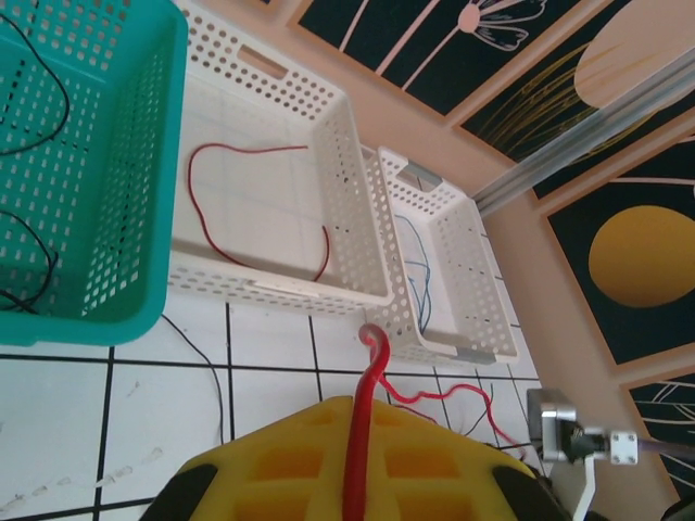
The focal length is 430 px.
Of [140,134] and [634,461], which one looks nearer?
[634,461]

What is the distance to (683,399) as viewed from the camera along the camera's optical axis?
0.655 meters

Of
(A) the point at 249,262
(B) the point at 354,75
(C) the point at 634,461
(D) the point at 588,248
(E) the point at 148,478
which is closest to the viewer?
(C) the point at 634,461

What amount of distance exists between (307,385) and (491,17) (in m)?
0.539

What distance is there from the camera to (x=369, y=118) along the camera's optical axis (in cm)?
70.7

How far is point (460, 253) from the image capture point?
69.2 centimetres

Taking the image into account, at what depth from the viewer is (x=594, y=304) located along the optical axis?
0.773m

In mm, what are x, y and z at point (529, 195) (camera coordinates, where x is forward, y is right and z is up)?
(906, 390, 142)

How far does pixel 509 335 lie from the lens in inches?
23.29

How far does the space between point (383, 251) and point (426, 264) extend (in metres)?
0.219

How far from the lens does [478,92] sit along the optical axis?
0.701 meters

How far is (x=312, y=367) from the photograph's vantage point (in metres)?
0.450

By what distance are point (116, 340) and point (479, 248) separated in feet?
1.799

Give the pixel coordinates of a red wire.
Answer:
[405, 396]

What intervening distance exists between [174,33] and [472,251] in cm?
49.6

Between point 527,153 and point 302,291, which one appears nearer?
point 302,291

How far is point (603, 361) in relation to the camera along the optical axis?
0.745m

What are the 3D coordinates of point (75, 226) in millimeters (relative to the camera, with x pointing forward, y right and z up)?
(355, -225, 31)
